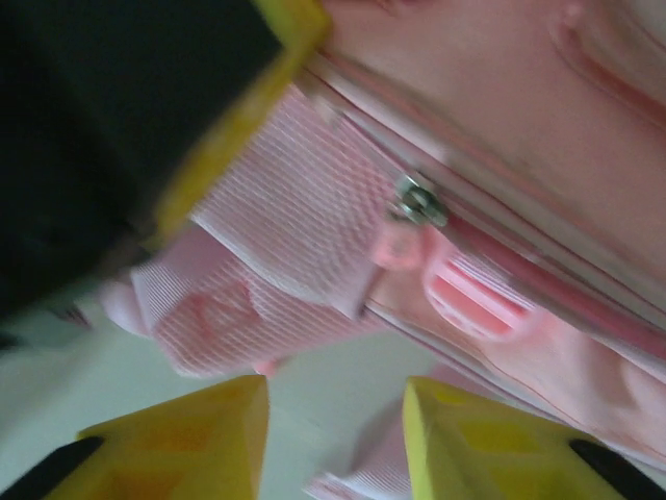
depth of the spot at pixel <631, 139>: 8.6 cm
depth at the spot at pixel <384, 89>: 9.1 cm
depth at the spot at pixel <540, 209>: 8.5 cm
